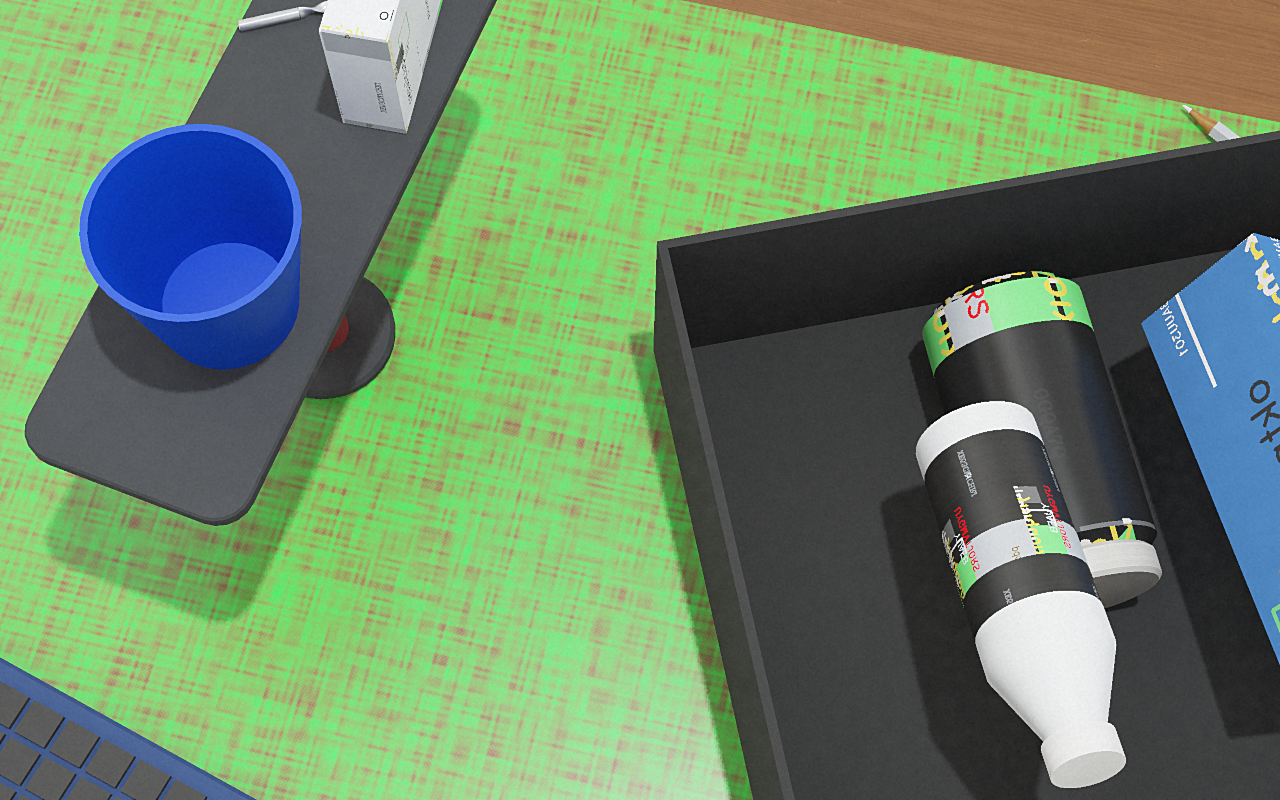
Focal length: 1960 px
Operator: How far would I have to move to get from the surface at (1260, 626) to the surface at (925, 549) in a straight line? Give it in cm. Roughly is fine.
Robot: About 16 cm apart.
Operator: How far is the bottle at (1025, 584) from where the picture was taken? Give it in cm. Roughly is fine.
Robot: 78 cm.
Operator: Quick one: depth of the cup at (199, 242)? Give it in cm. Roughly is fine.
Robot: Maybe 81 cm.
Operator: Camera-to-surface at (1270, 232) range? Give it in cm. Roughly is fine.
Robot: About 98 cm from the camera.
